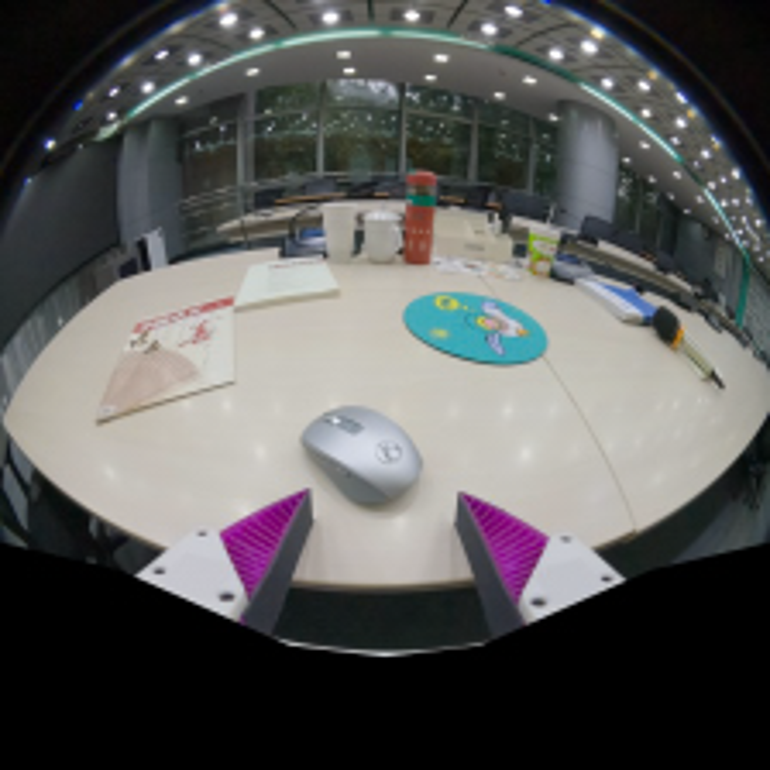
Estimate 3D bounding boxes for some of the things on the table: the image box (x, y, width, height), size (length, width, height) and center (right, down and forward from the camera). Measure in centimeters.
- silver computer mouse: [302, 406, 121, 99]; [8.3, 5.7, 3.3]; [-1.6, 5.3, 21.8] cm

